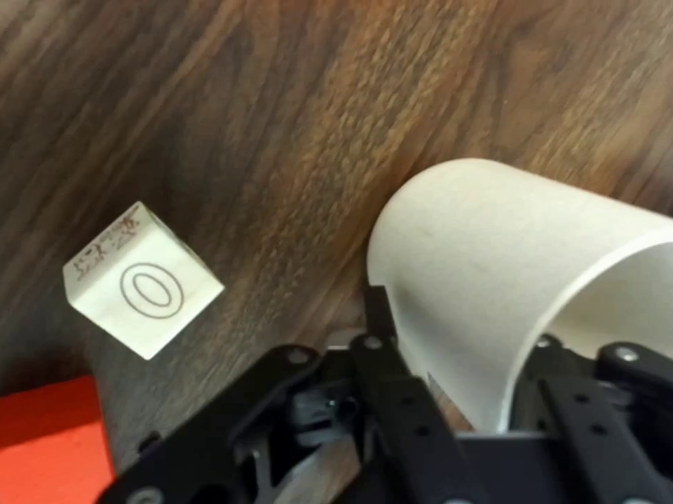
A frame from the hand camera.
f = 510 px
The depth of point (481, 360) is 14.2 centimeters.
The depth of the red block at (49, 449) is 14.5 centimeters.
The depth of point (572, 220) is 13.9 centimeters.
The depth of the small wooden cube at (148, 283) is 14.7 centimeters.
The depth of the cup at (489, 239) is 15.3 centimeters.
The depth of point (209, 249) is 18.4 centimeters.
